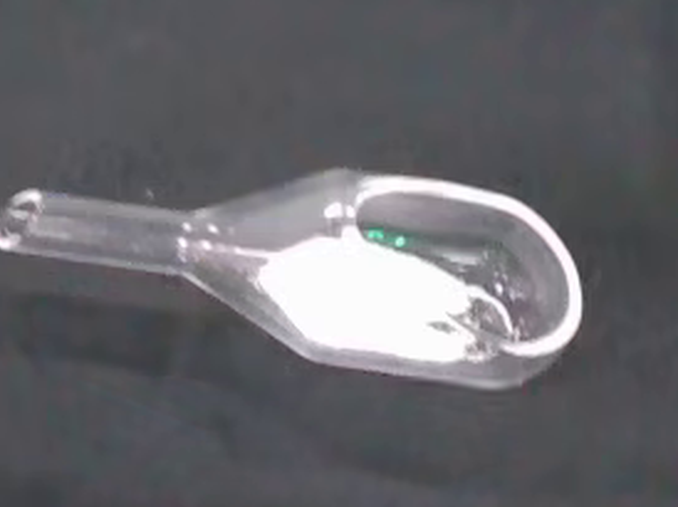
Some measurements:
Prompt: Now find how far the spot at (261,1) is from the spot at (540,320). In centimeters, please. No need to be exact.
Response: My estimate is 10cm.

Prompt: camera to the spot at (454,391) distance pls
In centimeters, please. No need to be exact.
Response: I'd say 28cm.

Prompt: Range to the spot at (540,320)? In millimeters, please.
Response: The camera is 287mm from the spot at (540,320).

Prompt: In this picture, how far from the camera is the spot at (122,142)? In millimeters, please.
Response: Approximately 302mm.

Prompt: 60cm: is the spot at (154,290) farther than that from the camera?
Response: no

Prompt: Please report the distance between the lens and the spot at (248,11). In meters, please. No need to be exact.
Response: 0.33m, roughly.

